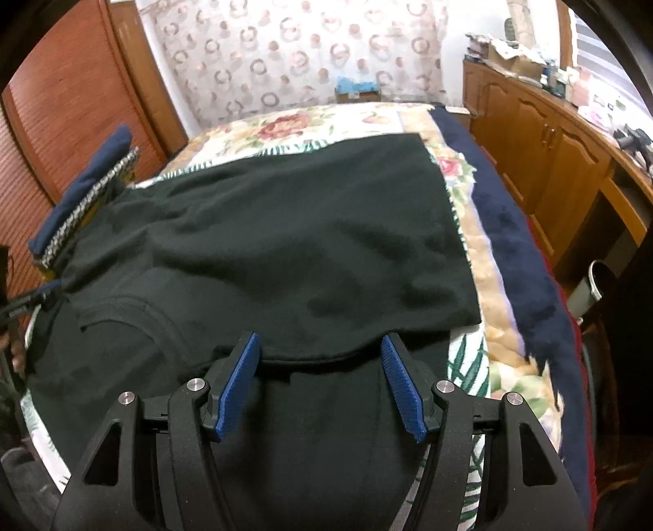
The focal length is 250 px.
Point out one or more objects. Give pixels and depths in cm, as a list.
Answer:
- black T-shirt (285,245): 15.7 cm
- bed (481,262): 44.2 cm

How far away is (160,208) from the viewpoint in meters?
0.257

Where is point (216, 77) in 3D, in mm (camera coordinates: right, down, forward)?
(-861, -1615, 1506)

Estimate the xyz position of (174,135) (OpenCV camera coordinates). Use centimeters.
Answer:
(-126.5, -118.4, 170.7)

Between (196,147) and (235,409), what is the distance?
54.82 inches

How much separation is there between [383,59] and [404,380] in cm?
208.4

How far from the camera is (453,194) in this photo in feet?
1.896

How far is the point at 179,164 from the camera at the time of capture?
3.299ft

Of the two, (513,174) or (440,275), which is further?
(513,174)

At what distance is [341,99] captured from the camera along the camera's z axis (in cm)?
148.9

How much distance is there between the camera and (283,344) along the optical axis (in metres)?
0.132

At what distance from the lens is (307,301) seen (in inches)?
5.60

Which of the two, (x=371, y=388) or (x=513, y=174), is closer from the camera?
(x=371, y=388)

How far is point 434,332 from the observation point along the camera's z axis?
12.2 cm

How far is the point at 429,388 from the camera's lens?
0.075 metres

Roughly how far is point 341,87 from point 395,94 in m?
0.429

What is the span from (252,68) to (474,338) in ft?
7.261

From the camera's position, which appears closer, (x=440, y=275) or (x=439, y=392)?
(x=439, y=392)
